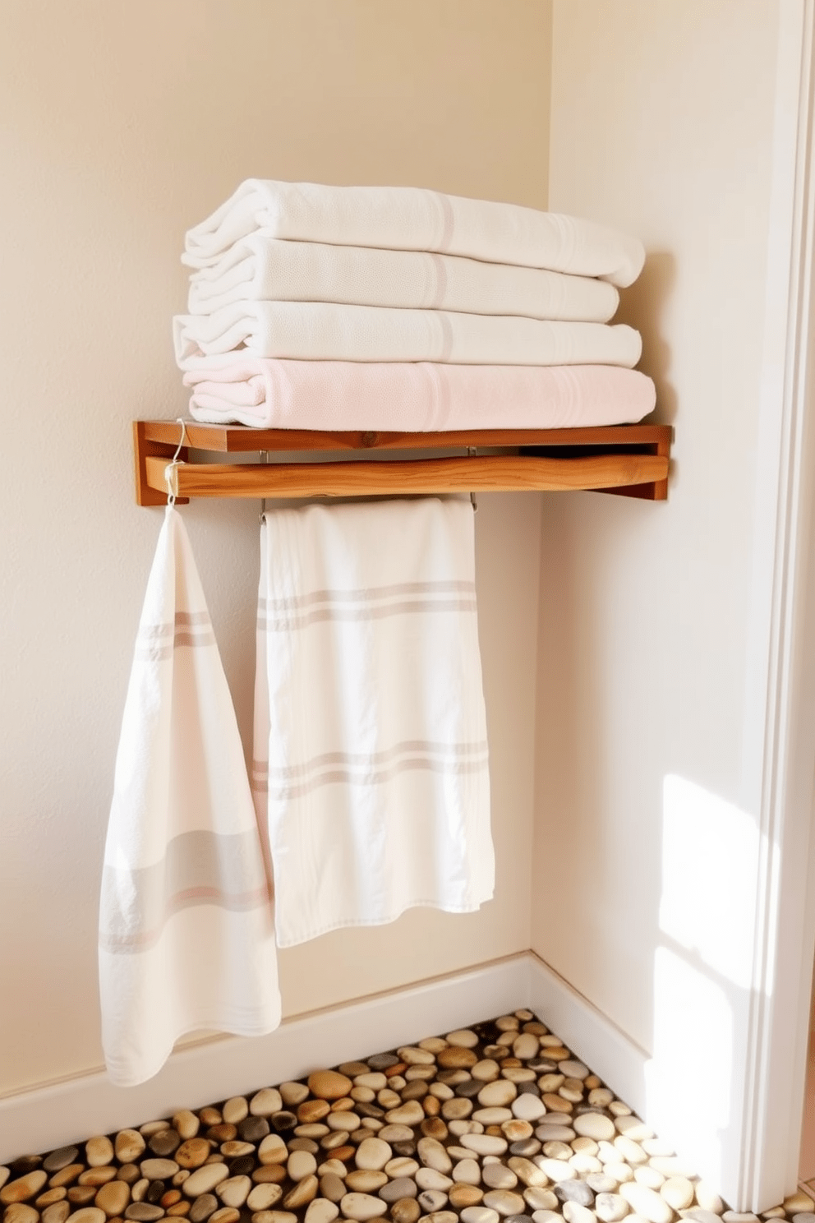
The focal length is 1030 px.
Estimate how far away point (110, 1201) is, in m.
1.372
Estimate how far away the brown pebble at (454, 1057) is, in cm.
169.0
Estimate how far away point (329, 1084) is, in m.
1.606
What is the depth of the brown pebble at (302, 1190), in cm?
139.1
